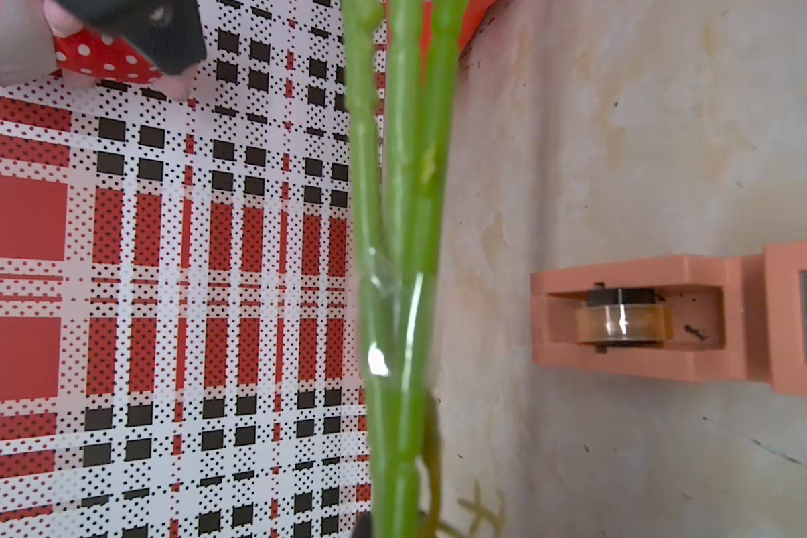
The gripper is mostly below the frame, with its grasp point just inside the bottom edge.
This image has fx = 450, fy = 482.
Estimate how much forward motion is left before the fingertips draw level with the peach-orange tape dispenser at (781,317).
55 mm

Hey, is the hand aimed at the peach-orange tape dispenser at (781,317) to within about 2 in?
No

